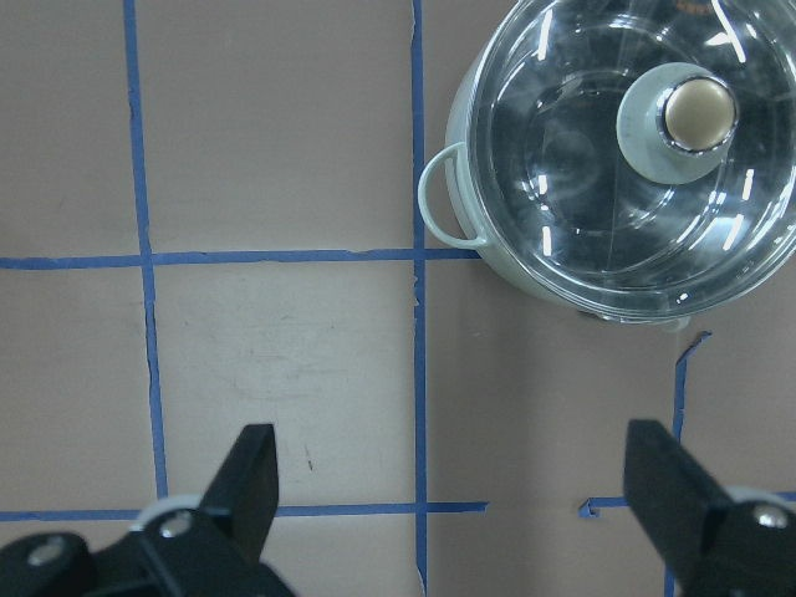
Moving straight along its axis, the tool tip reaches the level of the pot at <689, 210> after 0.31 metres.
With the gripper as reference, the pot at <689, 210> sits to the right.
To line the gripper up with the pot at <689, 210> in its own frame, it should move 0.20 metres to the right and 0.04 metres up.
